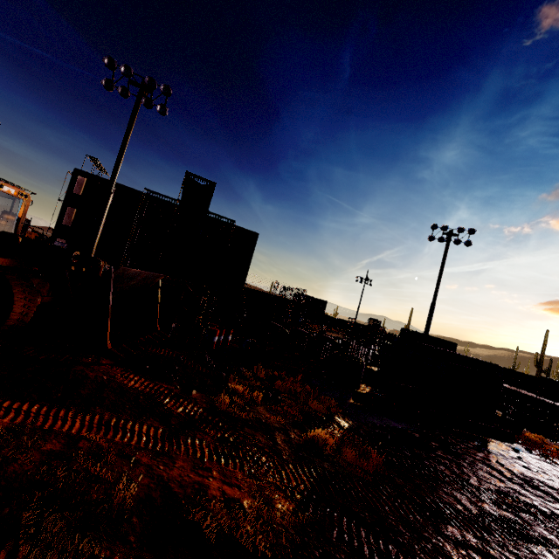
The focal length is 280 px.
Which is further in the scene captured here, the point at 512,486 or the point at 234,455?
the point at 512,486

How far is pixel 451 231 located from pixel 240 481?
2187 cm

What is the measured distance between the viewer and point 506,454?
9.62 metres

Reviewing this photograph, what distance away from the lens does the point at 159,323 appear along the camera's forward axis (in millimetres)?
11633

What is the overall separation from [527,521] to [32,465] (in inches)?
363

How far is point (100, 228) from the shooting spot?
42.3 feet

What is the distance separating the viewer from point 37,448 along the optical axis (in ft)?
13.7

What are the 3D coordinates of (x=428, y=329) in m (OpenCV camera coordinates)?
(10.71, 3.61, 20.09)

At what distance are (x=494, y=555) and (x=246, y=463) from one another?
14.3ft

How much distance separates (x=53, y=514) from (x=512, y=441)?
576 inches

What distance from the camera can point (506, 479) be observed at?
763cm

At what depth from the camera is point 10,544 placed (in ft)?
9.29

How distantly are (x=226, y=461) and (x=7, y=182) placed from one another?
411 inches

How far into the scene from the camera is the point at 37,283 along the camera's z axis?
29.1 ft

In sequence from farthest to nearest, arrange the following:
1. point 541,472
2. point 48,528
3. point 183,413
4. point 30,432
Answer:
point 541,472, point 183,413, point 30,432, point 48,528

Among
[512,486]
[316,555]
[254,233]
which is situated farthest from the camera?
[254,233]

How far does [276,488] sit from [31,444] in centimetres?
389

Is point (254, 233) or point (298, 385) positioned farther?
point (254, 233)

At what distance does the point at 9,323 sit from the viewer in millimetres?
7305

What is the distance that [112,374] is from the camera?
698 centimetres

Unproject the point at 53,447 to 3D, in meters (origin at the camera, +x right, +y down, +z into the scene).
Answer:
(-3.47, 2.58, 4.30)

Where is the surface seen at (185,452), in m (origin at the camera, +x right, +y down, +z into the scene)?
(-1.70, 3.15, 5.07)

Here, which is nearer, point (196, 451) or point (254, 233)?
point (196, 451)
